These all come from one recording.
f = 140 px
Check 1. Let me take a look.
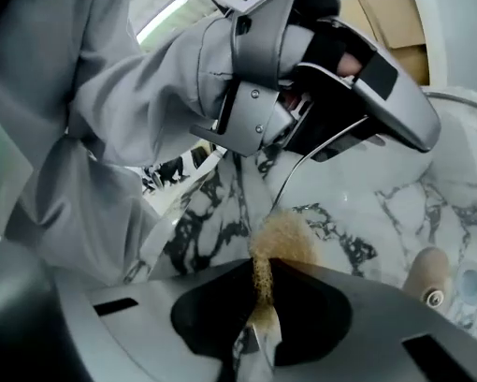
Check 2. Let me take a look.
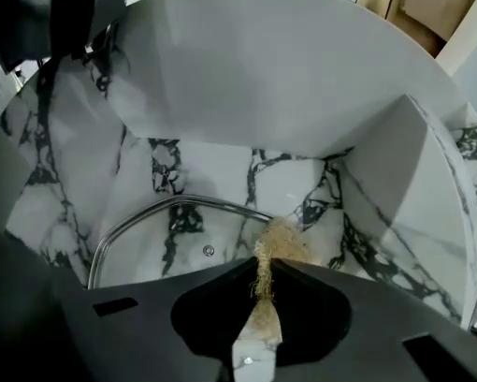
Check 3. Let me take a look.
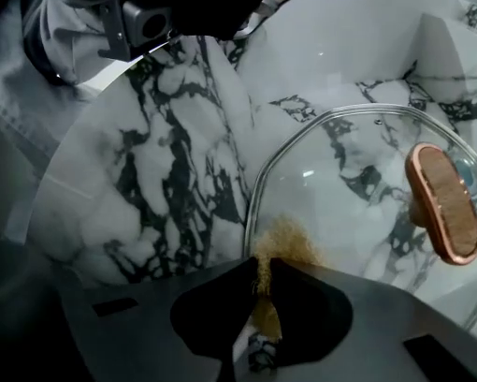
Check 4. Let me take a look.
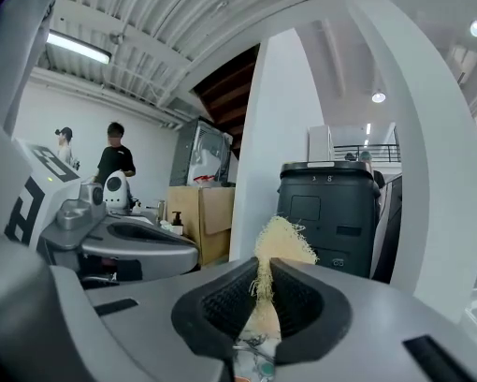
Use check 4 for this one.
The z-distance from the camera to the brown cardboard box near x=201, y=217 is 32.4 inches.
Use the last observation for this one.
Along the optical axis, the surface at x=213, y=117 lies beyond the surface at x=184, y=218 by 62.3 inches.
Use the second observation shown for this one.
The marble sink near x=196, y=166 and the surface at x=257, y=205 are 3.6 inches apart.
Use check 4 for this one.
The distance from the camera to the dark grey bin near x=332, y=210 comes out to 23.5 inches.
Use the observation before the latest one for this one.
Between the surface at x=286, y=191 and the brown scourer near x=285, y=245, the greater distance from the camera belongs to the surface at x=286, y=191.
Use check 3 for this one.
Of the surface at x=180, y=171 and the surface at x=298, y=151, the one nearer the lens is the surface at x=180, y=171.
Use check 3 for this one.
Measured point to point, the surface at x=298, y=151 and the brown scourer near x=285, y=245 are 4.5 inches apart.
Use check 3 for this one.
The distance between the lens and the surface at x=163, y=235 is 3.0 inches.
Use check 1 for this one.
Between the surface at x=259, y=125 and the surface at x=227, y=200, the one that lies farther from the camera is the surface at x=227, y=200.
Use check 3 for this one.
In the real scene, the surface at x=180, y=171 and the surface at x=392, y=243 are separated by 7.2 inches, point to point.
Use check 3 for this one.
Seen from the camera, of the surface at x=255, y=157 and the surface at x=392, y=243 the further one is the surface at x=255, y=157.
